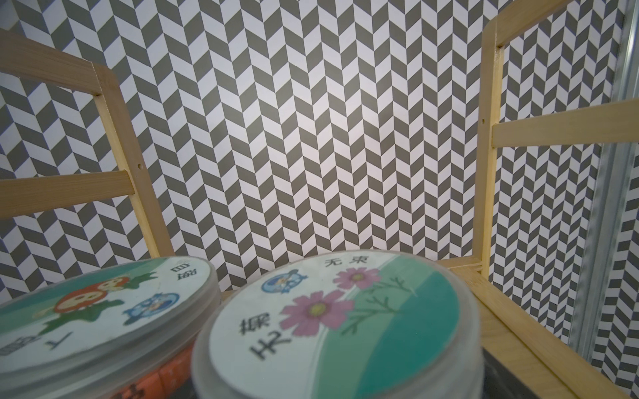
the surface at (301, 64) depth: 0.339 m
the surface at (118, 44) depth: 0.300 m
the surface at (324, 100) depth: 0.356 m
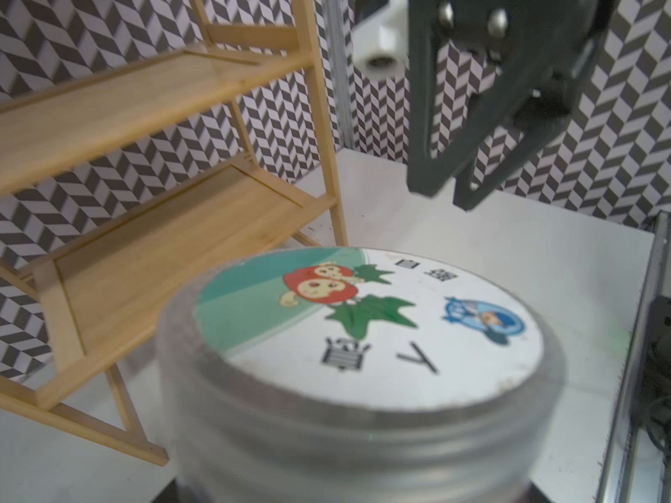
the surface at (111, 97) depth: 0.241 m
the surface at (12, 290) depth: 0.418 m
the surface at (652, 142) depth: 0.464 m
